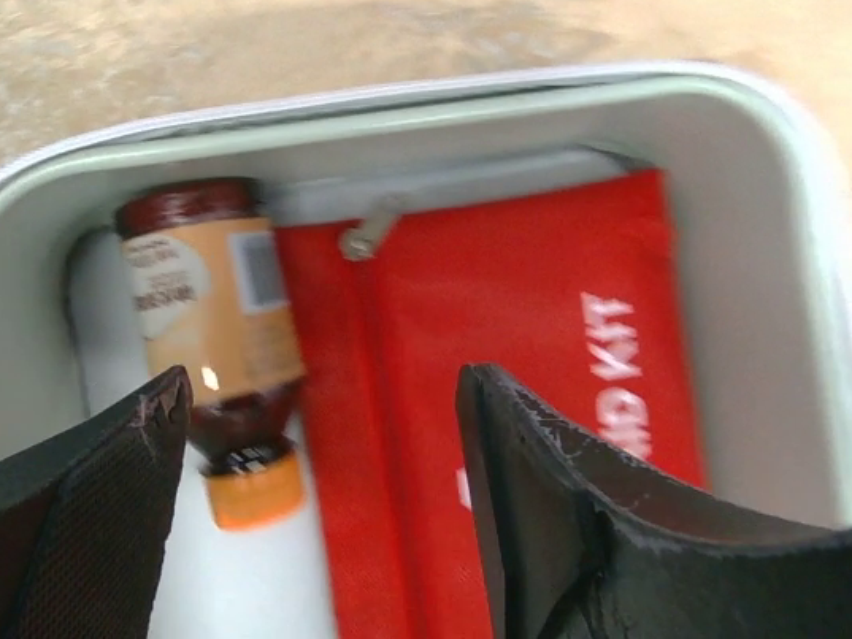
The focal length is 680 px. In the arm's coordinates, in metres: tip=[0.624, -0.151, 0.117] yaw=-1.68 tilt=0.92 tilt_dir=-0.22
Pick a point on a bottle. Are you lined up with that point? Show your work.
Bottle: at (211, 305)
Spot straight below the gripper: (317, 360)
Error right in the picture: about -0.030 m
Error up in the picture: about 0.017 m
Picture right, in the arm's axes = (cos(yaw), sin(yaw)) = (cos(-1.68), sin(-1.68)) = (-0.109, -0.994)
Picture up, in the arm's axes = (-sin(yaw), cos(yaw)) = (0.994, -0.109)
Move = error right * picture right + error up * picture up = -0.030 * (-0.109, -0.994) + 0.017 * (0.994, -0.109) = (0.020, 0.028) m
Goal = tip + move = (0.624, -0.151) + (0.020, 0.028) = (0.644, -0.123) m
Distance to move = sqrt(0.020^2 + 0.028^2) = 0.034 m
Lined up (within 0.02 m)? 0.034 >= 0.02, so no
